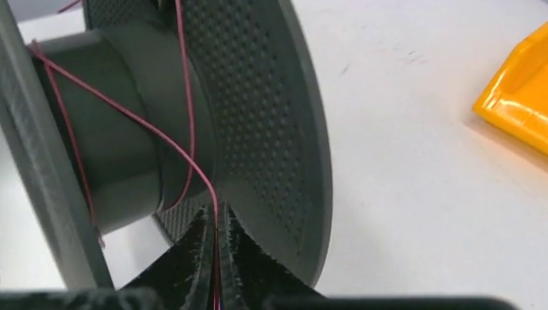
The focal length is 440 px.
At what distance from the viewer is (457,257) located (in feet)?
1.200

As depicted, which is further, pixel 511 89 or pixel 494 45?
pixel 494 45

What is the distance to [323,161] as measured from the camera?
0.128 meters

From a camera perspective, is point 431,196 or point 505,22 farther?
point 505,22

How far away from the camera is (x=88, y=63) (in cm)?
14.5

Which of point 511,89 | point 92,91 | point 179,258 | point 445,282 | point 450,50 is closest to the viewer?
point 179,258

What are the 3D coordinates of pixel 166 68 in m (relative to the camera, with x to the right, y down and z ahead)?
(-0.039, -0.031, 0.154)

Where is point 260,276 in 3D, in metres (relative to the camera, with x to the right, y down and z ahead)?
(-0.003, 0.024, 0.086)

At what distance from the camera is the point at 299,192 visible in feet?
0.462

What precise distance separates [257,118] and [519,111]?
359mm

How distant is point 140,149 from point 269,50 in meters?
0.059

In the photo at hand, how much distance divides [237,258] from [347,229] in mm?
292

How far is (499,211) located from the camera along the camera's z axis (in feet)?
1.301

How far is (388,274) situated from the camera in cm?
35.2

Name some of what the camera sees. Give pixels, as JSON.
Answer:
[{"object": "thin reddish-brown wire", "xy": [140, 119]}]

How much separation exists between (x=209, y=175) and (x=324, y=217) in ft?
0.192

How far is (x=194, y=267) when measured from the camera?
0.289 ft

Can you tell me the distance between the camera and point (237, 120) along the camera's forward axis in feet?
0.498
